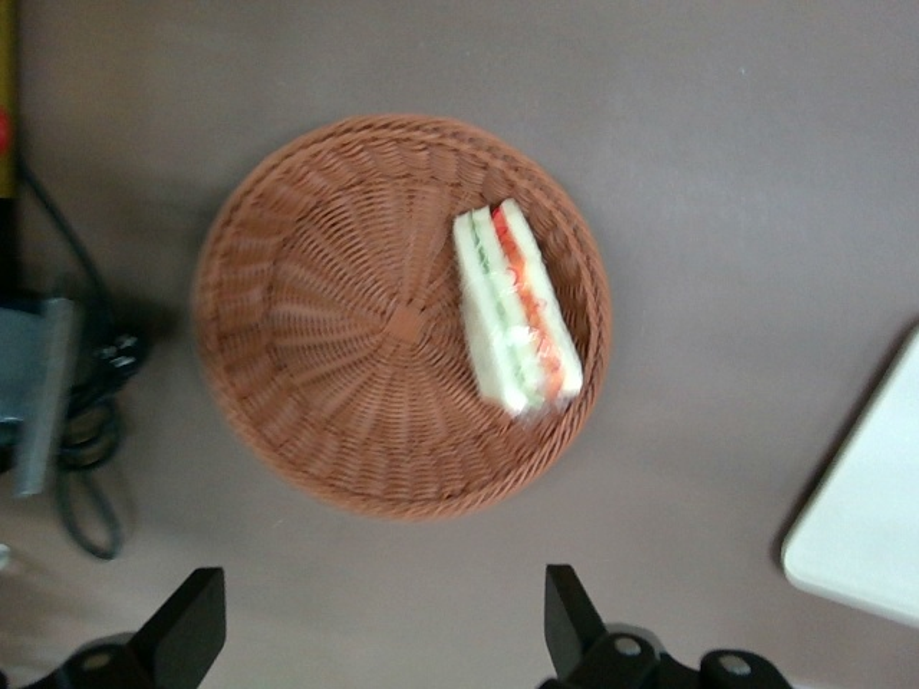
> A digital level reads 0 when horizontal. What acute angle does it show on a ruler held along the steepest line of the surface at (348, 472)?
54°
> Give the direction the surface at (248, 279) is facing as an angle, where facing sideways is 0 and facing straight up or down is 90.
41°
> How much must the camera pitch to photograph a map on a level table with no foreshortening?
16°
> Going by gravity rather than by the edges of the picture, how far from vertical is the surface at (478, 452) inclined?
40°
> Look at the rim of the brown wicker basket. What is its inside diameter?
27.2 cm
